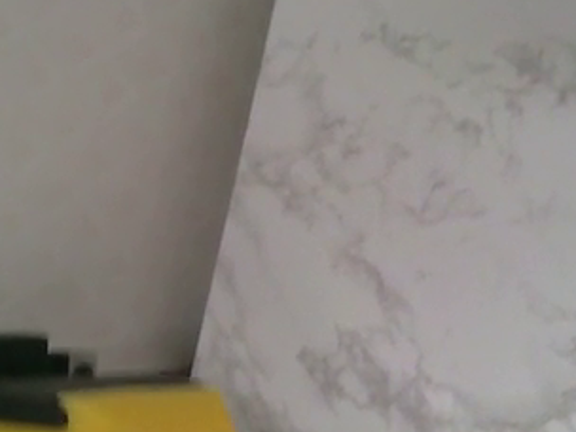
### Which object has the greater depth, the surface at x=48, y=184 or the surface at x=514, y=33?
The surface at x=48, y=184.

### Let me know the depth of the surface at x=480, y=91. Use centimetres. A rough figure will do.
49 cm.

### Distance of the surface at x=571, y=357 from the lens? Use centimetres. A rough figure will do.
41 cm.

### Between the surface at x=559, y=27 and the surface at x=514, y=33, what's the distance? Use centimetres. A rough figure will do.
3 cm.

